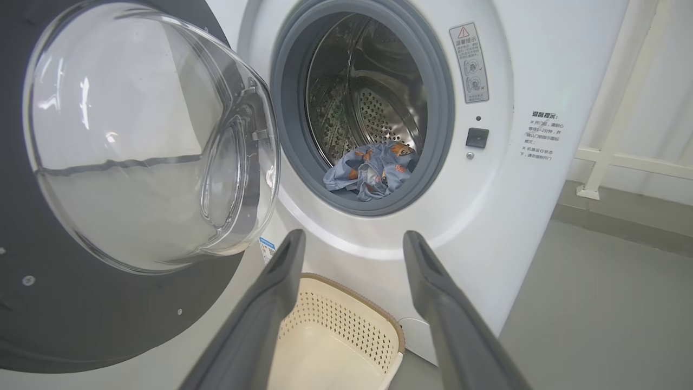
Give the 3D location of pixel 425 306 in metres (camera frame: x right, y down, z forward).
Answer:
(0.025, 0.028, 0.083)

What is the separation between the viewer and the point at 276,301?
0.079m

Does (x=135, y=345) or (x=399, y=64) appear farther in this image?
(x=399, y=64)

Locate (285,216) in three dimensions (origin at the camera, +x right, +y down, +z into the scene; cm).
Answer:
(-13.2, 0.1, 60.6)

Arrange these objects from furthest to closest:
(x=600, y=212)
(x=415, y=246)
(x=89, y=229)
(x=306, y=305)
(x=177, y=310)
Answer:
1. (x=600, y=212)
2. (x=306, y=305)
3. (x=177, y=310)
4. (x=89, y=229)
5. (x=415, y=246)

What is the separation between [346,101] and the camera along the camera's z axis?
0.803 m

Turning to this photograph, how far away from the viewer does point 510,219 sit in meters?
0.313

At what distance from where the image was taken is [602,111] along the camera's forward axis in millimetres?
923

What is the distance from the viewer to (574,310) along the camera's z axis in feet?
2.110

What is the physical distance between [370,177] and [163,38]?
13.41 inches

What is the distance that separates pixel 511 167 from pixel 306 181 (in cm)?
35.3

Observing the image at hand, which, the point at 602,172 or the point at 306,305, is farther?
the point at 602,172

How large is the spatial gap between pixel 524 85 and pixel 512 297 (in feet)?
0.869

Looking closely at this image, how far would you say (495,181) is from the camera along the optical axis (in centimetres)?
31.0

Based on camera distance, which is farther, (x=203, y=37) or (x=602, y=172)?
(x=602, y=172)

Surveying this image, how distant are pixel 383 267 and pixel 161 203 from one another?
0.347m

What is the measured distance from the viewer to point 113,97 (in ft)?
0.726

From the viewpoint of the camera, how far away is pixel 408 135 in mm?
748

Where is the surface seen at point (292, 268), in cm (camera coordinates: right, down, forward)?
(-1.7, 1.7, 8.9)

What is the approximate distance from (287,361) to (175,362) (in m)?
0.246

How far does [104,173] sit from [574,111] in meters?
0.415

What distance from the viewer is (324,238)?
554 mm

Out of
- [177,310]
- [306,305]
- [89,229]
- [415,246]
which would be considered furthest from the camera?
[306,305]
